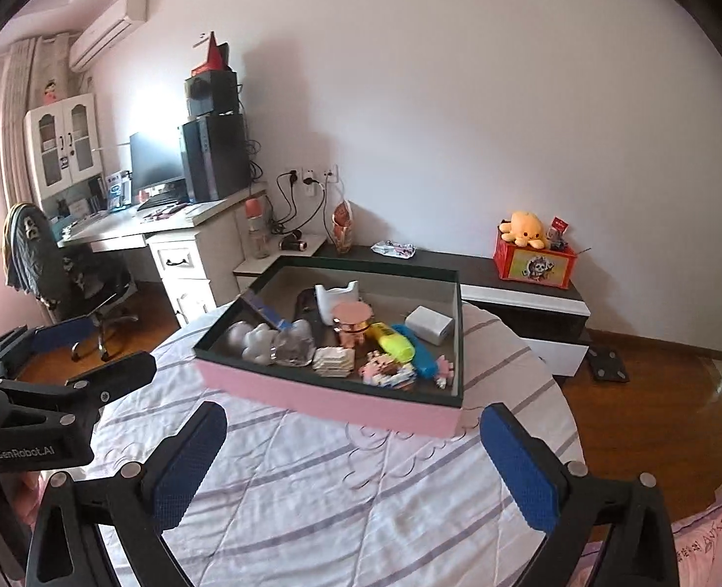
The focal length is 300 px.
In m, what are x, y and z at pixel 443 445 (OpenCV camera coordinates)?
(0.077, 0.139, 0.248)

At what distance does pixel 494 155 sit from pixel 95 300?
219.2 cm

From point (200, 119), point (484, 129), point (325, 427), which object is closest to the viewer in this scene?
point (325, 427)

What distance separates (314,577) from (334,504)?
0.068m

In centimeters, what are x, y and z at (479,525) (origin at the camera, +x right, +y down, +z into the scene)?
(9.7, 18.1, 17.5)

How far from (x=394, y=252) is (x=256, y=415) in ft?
3.666

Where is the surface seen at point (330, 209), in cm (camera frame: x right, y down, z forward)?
(-14.1, -39.6, 138.9)

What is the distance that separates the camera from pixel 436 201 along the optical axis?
126.8 cm

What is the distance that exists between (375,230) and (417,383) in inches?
45.87

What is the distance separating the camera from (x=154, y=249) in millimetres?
1034

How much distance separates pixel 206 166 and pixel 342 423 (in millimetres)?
1167

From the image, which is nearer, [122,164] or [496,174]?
[496,174]

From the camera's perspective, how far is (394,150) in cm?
119.6

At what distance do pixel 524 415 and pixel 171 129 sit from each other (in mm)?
1765

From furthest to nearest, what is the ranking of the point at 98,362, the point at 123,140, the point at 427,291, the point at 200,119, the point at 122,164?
the point at 122,164
the point at 123,140
the point at 98,362
the point at 200,119
the point at 427,291

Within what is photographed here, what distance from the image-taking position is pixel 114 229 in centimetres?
108.9

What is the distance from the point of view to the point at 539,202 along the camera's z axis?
1141 mm

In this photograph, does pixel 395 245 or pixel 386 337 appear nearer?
pixel 386 337

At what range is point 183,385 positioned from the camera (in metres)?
0.313

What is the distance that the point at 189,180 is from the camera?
3.503ft

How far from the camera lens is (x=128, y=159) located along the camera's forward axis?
1463mm

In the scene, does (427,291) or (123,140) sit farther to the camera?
(123,140)

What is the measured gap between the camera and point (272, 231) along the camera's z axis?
145.5cm
